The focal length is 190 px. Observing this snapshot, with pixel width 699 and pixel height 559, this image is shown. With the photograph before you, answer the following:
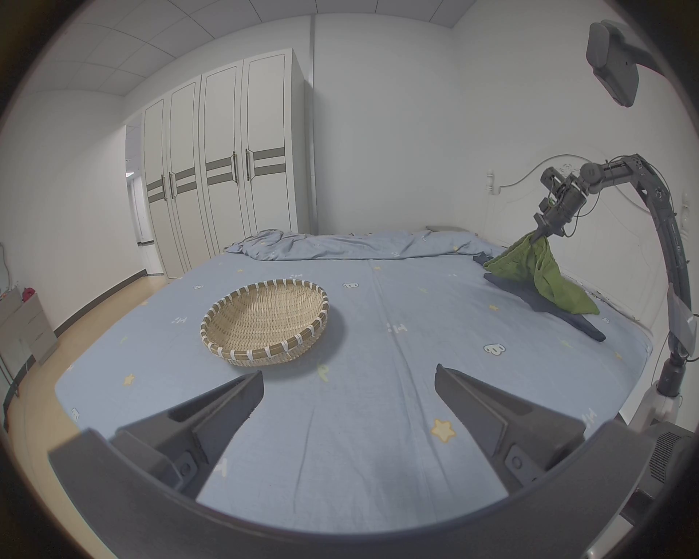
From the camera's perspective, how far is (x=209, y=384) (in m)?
0.27

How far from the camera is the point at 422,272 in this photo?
28.90 inches

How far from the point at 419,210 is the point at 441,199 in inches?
11.20

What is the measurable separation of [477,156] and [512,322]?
172.5 centimetres

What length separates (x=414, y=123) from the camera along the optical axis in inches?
57.38

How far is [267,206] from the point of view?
1.30 metres

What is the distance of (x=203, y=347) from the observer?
0.35 metres

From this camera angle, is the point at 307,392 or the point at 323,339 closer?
the point at 307,392

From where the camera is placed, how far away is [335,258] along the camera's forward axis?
889 millimetres

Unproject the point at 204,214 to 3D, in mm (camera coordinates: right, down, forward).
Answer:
(-1205, -542, 1280)

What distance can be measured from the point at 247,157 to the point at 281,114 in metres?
0.40

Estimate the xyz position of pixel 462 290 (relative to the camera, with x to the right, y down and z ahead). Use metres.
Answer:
(0.382, 0.037, 0.583)

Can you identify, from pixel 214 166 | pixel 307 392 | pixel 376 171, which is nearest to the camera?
pixel 307 392

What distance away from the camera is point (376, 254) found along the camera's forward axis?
2.962 ft

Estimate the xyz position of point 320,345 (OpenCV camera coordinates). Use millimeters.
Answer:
(-60, 136, 375)

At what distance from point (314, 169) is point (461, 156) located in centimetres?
152.0

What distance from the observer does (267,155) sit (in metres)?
1.14

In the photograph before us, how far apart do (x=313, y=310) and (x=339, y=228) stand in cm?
156.7

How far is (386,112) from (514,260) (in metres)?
1.81

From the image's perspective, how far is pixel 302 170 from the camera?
4.844 ft

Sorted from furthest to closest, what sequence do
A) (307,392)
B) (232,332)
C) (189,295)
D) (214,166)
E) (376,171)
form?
(376,171)
(214,166)
(189,295)
(232,332)
(307,392)

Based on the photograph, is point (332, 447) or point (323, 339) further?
point (323, 339)

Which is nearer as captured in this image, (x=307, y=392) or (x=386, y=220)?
(x=307, y=392)
